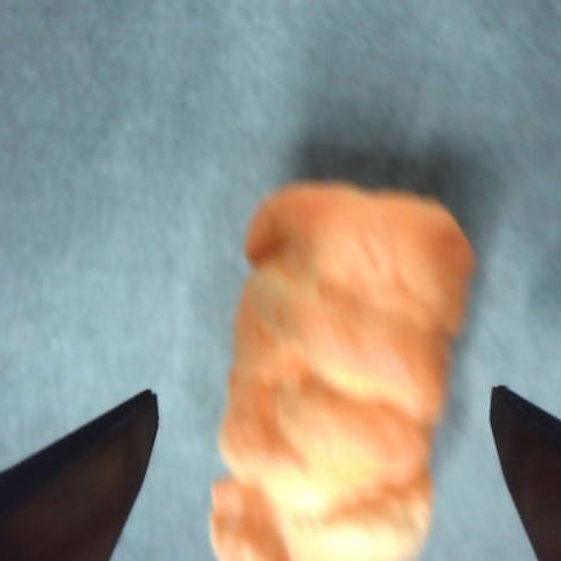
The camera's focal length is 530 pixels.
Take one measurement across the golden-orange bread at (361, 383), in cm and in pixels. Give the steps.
True span ≈ 5.4 cm
Edge pixels: (231, 365), (444, 395)
Apparent span = √((444 - 231)² + (395 - 365)²) = 215 px
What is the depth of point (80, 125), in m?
0.164
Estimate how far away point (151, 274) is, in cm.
16.8
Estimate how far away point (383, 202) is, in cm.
11.8
